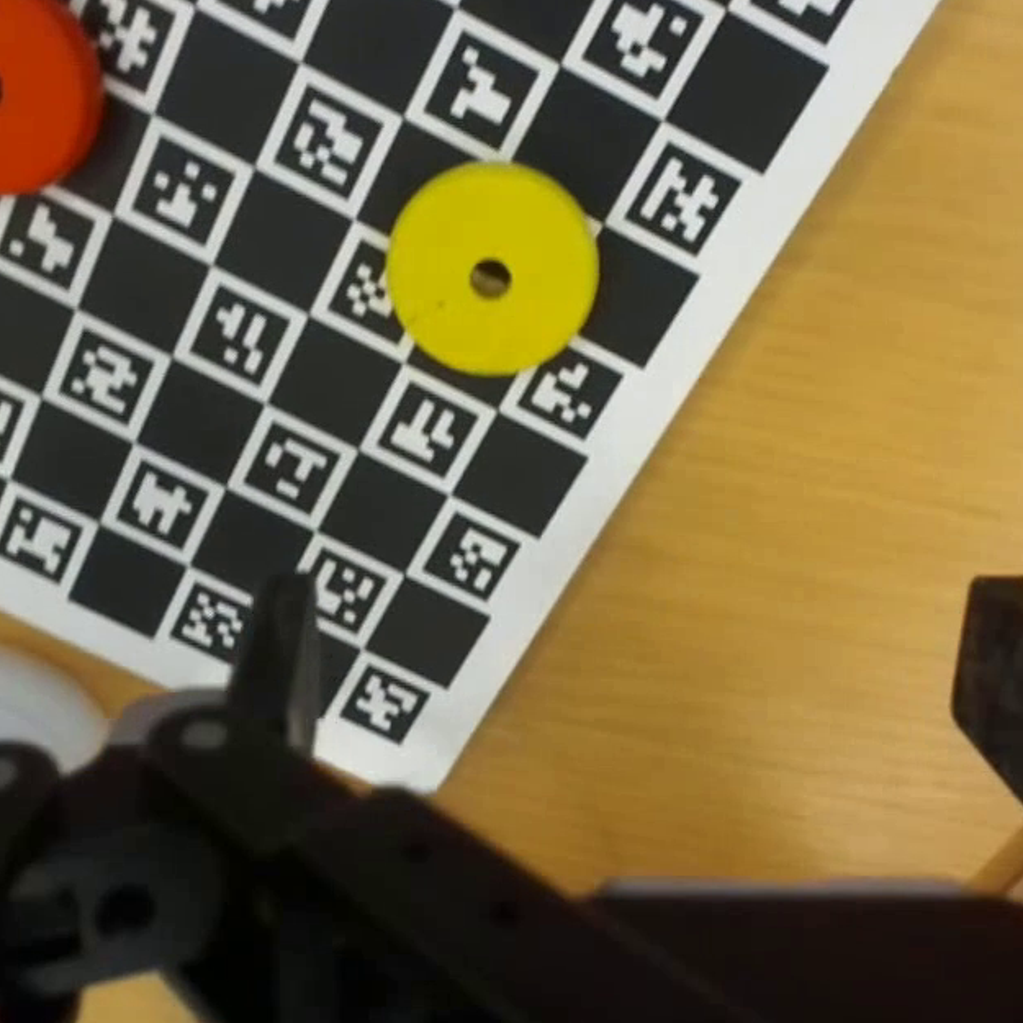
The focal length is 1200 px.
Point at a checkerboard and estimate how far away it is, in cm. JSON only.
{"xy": [79, 388], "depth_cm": 23.4}
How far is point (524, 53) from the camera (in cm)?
20.3
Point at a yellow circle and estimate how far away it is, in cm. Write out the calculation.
Position in the image: (495, 257)
Edges: (416, 193), (566, 342)
Size in the image = √((566 − 416)² + (342 − 193)²) = 211 px
Real size ≈ 3.7 cm
Distance = focal length × real size / size in the image = 1200 × 3.7 / 211 = 21.0 cm
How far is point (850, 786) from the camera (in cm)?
26.5
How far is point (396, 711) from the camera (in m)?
0.26
